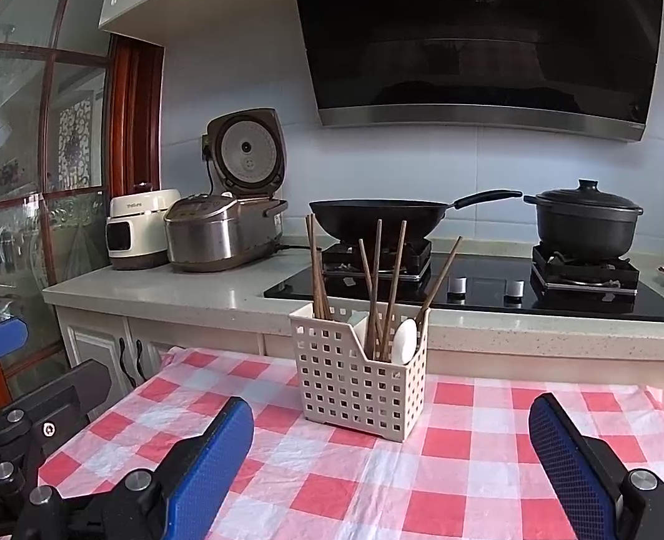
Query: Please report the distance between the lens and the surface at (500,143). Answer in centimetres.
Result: About 97.9 cm
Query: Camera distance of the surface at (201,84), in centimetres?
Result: About 126.6 cm
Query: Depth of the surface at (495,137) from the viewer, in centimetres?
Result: About 98.0 cm
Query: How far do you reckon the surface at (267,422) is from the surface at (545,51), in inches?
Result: About 38.1 in
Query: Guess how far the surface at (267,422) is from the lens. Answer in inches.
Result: About 18.9 in
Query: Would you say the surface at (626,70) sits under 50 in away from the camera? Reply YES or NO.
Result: YES
